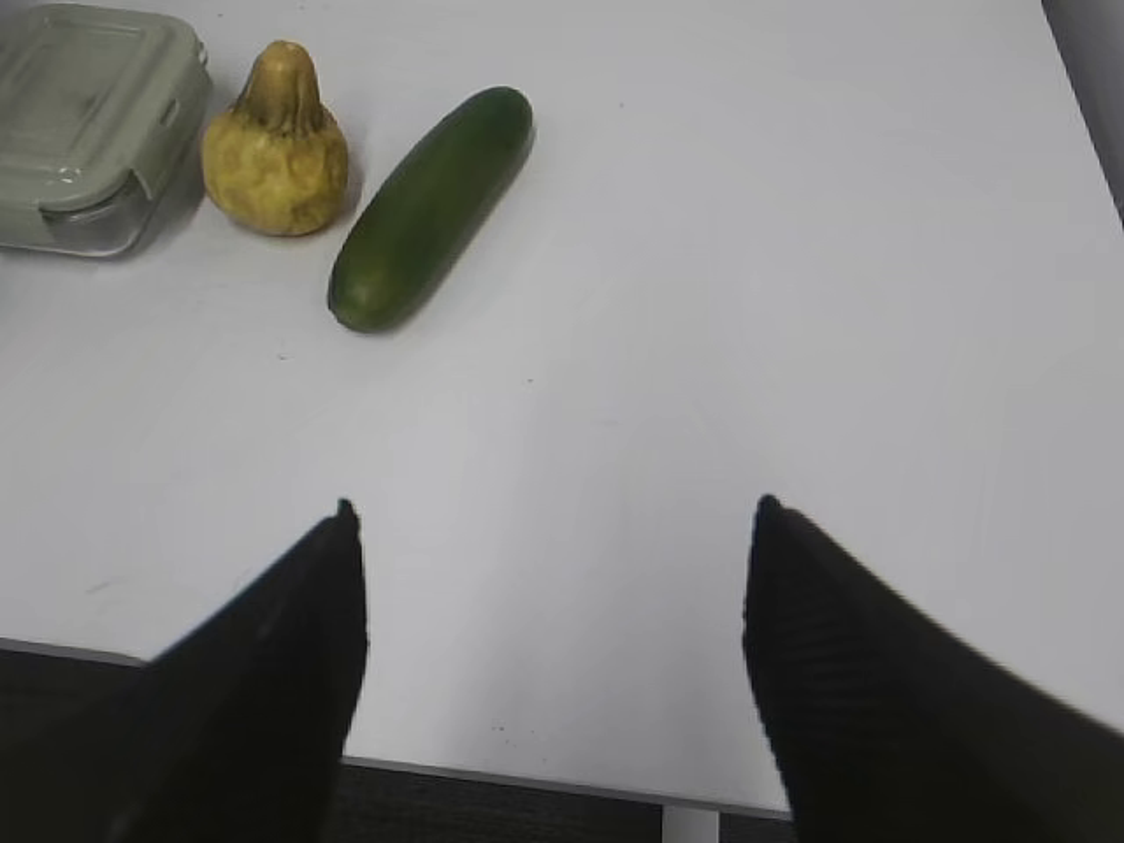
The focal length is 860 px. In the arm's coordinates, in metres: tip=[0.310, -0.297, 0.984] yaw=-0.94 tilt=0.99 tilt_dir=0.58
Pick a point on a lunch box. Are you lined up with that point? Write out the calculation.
Lunch box: pixel (88, 125)
Spot straight below the gripper: (505, 793)
Gap right in the image ≈ -0.193 m
Gap up in the image ≈ 0.273 m
Image right, in the arm's axes = (cos(yaw), sin(yaw)) = (cos(-0.94), sin(-0.94)) = (0.590, -0.808)
Image up, in the arm's axes = (-sin(yaw), cos(yaw)) = (0.808, 0.590)
Move = gap right · image right + gap up · image up = -0.193 · (0.590, -0.808) + 0.273 · (0.808, 0.590) = (0.107, 0.317) m
New position = tip + move = (0.310, -0.297) + (0.107, 0.317) = (0.417, 0.020) m
Distance to move = √(0.107² + 0.317²) = 0.335 m
Lined up (within 0.02 m)? 0.335 ≥ 0.02, so no
